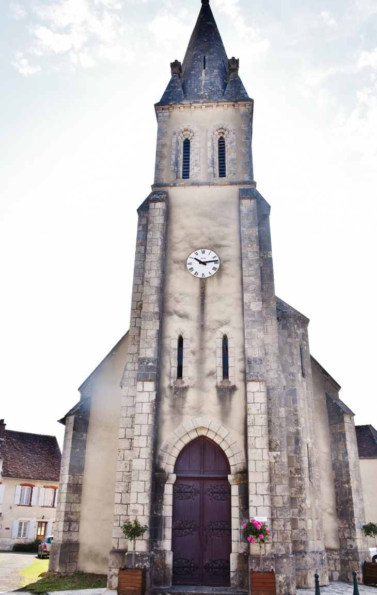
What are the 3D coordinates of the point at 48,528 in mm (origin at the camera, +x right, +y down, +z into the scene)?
(-8832, 14557, 29000)

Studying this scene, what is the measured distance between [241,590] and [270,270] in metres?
8.28

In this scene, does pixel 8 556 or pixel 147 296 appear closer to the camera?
pixel 147 296

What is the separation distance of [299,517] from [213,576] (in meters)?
2.97

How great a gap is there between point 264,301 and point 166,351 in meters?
3.18

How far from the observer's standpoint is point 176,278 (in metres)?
13.8

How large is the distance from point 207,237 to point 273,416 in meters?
5.68

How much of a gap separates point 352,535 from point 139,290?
32.3ft

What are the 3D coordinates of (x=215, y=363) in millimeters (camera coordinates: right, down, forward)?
(731, 1809, 12648)

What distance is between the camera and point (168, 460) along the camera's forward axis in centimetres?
1188

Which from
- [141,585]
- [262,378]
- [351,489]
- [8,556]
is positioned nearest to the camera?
[141,585]

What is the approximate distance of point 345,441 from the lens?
14.9m

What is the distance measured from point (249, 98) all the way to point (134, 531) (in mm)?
13981

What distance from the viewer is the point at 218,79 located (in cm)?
1750

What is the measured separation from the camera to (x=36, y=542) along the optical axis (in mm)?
27531

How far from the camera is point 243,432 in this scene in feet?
39.0

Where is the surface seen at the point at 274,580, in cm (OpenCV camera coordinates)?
(186, 614, 998)

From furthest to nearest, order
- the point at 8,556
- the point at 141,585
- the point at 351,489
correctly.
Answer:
the point at 8,556
the point at 351,489
the point at 141,585

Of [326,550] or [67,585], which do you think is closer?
[67,585]

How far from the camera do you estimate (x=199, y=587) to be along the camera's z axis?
10773 millimetres

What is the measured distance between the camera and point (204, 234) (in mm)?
14312

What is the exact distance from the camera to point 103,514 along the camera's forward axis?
13.8 metres

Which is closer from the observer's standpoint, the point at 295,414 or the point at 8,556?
the point at 295,414
